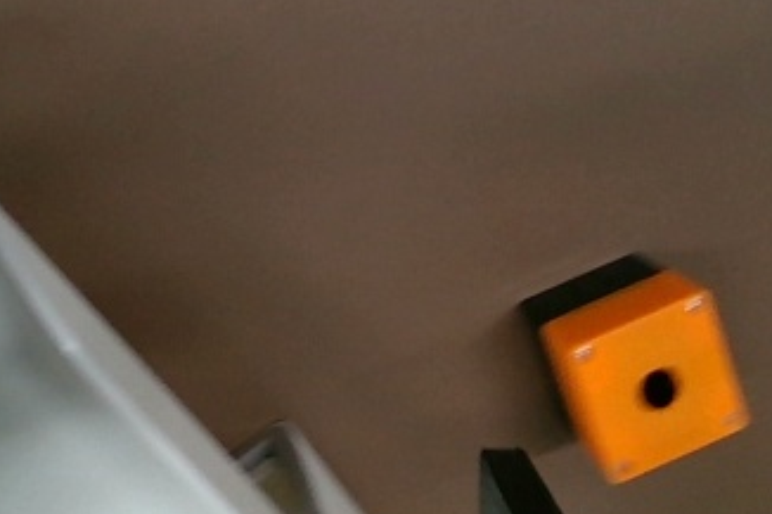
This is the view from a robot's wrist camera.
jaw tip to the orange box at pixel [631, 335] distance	12.7 inches.
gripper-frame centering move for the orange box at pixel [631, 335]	Right by 7.2 inches; down by 2.6 inches.
